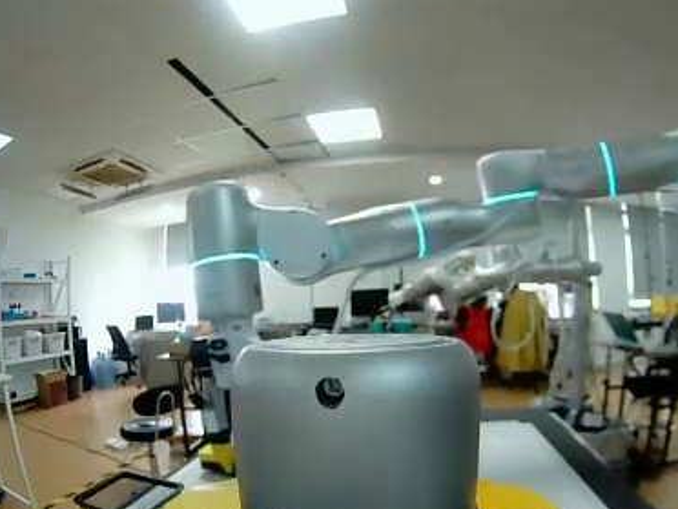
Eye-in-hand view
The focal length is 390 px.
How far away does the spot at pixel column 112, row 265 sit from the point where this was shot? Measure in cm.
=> 502.1 centimeters.
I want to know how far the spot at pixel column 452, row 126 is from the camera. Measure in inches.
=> 135.0 inches.
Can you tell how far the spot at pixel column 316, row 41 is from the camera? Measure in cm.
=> 221.0 centimeters.
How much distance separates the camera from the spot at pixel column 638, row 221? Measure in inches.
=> 150.2 inches.
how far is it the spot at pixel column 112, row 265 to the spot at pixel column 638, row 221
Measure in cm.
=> 722.7 centimeters.
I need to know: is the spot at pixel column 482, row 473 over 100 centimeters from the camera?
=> Nope.
